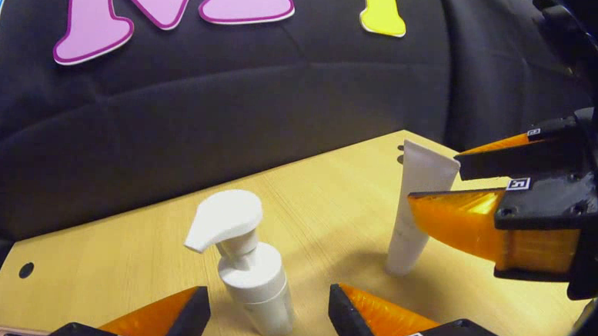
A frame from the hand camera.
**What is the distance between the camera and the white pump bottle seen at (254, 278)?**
14.3 cm

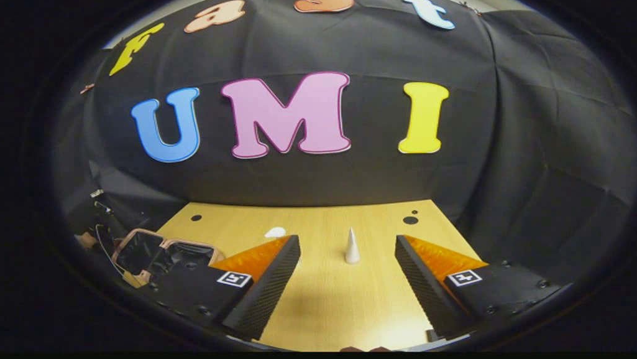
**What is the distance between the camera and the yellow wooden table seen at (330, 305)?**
32.4 cm

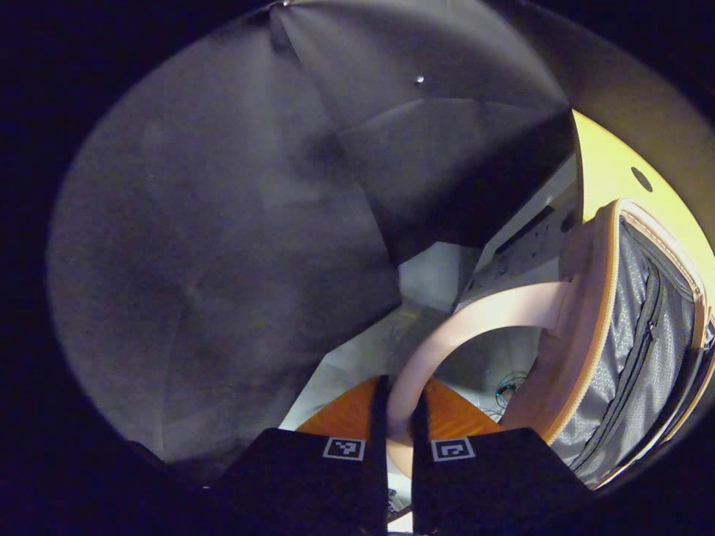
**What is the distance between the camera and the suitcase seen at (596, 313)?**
6.4 cm

